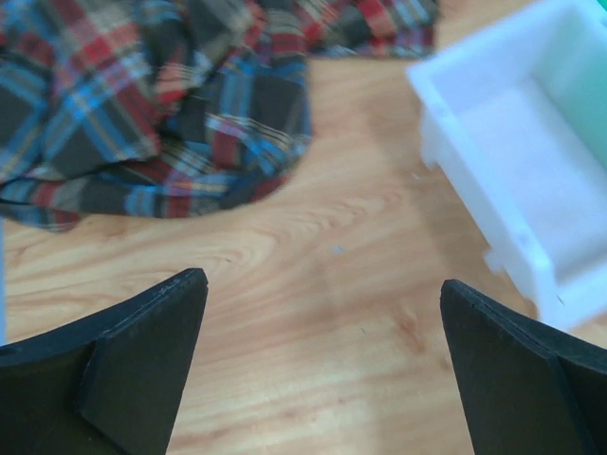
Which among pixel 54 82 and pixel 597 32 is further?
pixel 54 82

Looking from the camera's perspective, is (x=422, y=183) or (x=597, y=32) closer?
(x=597, y=32)

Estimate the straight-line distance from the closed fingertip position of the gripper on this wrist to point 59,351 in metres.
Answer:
0.09

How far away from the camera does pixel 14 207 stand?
0.35 m

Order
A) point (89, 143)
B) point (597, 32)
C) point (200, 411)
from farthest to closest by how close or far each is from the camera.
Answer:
point (89, 143), point (200, 411), point (597, 32)

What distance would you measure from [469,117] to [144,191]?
257 millimetres

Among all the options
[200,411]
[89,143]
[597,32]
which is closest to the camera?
[597,32]

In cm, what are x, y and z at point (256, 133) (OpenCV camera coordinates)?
(-3.7, -7.5, 33.0)

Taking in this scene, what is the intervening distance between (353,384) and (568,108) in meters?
0.26

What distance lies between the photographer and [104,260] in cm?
34.9

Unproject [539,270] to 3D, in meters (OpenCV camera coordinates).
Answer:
(0.125, 0.023, 0.209)

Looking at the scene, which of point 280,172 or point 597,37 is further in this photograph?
point 280,172

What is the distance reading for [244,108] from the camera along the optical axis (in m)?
0.33

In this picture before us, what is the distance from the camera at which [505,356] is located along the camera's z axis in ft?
0.30

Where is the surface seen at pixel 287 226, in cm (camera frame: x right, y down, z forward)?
(-1.2, -0.1, 32.4)

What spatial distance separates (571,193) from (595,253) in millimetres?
45

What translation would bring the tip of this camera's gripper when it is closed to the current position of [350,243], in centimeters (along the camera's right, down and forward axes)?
(2.9, -0.8, 16.2)

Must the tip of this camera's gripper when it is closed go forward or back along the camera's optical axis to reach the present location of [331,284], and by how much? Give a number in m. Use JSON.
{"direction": "forward", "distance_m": 0.157}

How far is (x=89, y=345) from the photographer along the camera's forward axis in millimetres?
81

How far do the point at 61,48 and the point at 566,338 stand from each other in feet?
1.28

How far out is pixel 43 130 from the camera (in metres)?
0.33

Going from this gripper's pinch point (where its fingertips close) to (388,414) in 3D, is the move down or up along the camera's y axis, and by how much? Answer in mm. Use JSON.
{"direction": "down", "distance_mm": 108}

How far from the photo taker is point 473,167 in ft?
0.75

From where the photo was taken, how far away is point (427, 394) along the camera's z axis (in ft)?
0.90

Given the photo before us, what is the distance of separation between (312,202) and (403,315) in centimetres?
11.1

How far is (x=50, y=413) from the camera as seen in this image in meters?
0.07

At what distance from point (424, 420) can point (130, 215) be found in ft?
0.92
